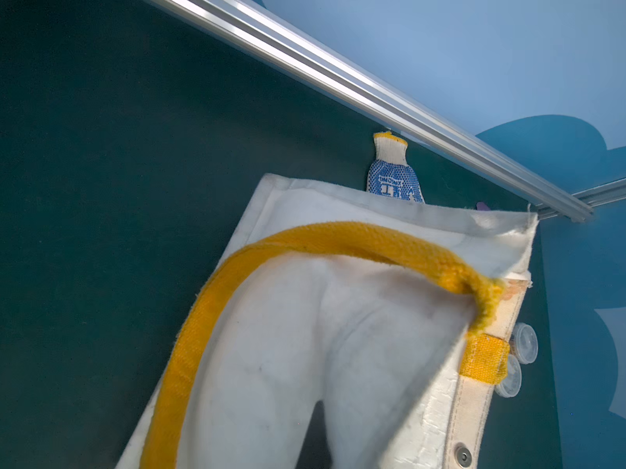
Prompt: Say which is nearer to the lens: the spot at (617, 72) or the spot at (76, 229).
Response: the spot at (76, 229)

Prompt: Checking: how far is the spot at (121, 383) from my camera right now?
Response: Maybe 262 millimetres.

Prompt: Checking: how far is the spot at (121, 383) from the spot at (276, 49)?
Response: That's roughly 378 millimetres.

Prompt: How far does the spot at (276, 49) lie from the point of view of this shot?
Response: It's 331 millimetres away.

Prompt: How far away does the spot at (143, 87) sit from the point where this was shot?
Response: 313 millimetres.

